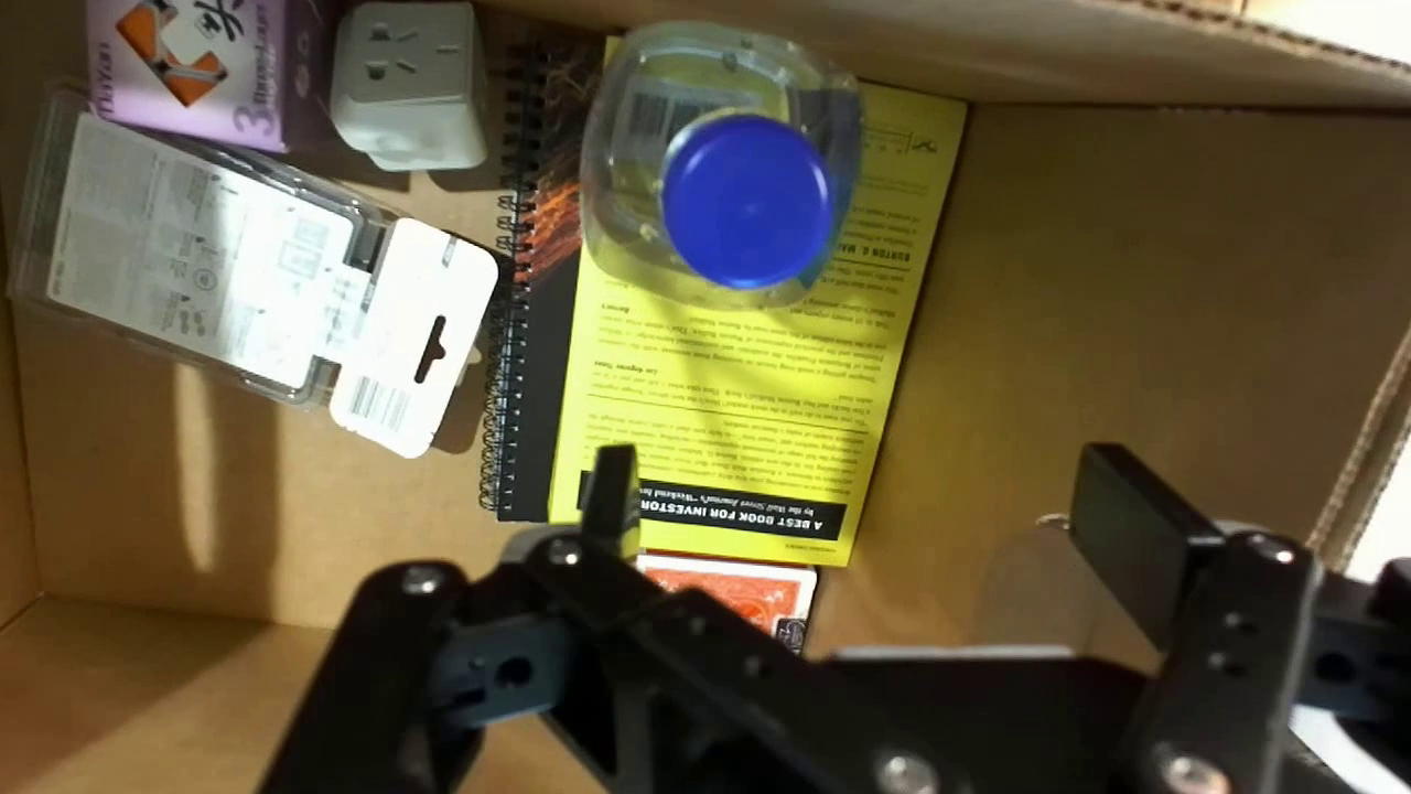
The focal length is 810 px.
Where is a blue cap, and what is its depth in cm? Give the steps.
Location: (749, 203)
Edges: (715, 117), (774, 285)
Apparent size = sqrt((774 - 715)**2 + (285 - 117)**2) = 178 px
Physical size ~ 3.0 cm
Distance = focal length * physical size / apparent size = 810 * 3.0 / 178 = 13.7 cm
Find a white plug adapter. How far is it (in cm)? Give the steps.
Location: (408, 83)
Edges: (332, 87), (483, 87)
Apparent size = 483 - 332 = 151 px
Physical size ~ 5.1 cm
Distance = focal length * physical size / apparent size = 810 * 5.1 / 151 = 27.4 cm
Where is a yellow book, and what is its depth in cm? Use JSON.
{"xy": [728, 418], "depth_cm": 34.9}
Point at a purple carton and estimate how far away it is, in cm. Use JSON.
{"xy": [198, 67], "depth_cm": 26.6}
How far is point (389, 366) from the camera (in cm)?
35.0
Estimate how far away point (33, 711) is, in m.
0.340
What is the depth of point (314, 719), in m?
0.084
